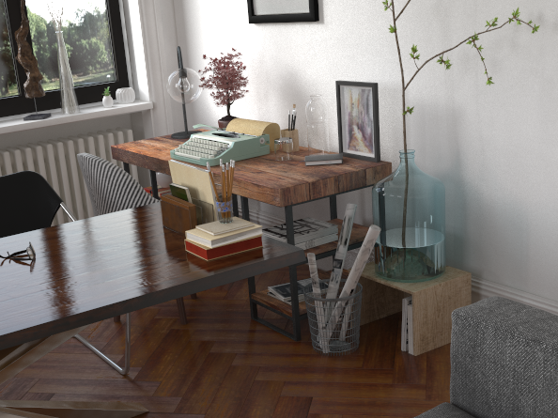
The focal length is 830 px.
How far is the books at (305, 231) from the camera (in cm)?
396.8
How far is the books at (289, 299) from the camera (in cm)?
409.4
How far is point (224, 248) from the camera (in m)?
2.806
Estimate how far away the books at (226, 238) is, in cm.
282.3
